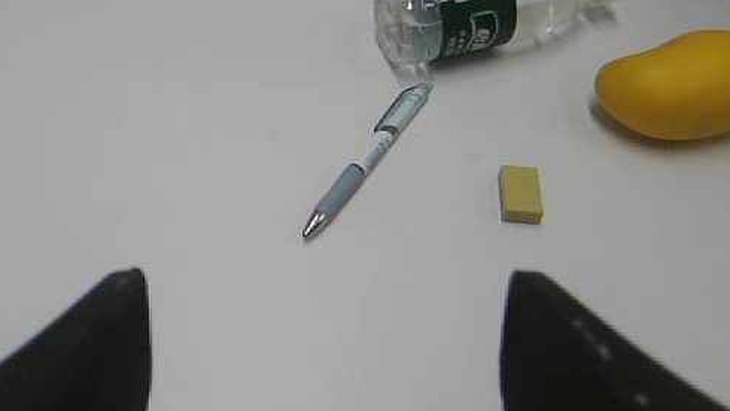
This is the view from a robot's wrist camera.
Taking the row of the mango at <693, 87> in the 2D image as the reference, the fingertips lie below it.
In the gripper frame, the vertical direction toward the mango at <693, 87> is down.
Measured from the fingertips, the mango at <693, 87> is 378 mm away.
